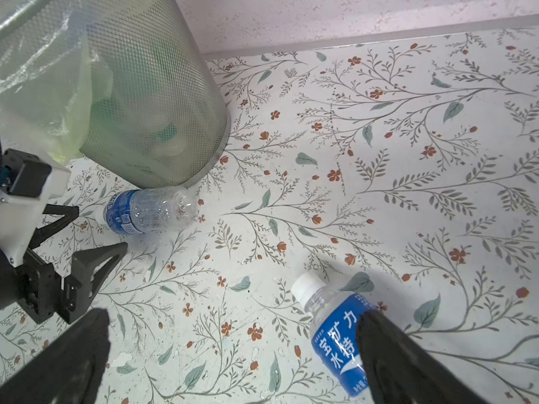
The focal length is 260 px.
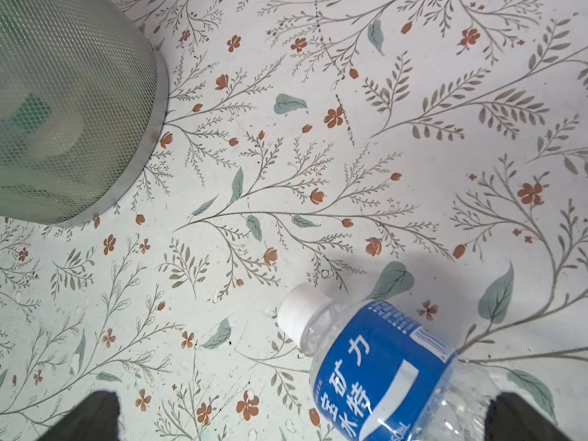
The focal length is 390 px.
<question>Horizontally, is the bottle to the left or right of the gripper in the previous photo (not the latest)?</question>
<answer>Left.</answer>
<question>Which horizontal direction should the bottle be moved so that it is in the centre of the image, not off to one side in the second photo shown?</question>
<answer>Left.</answer>
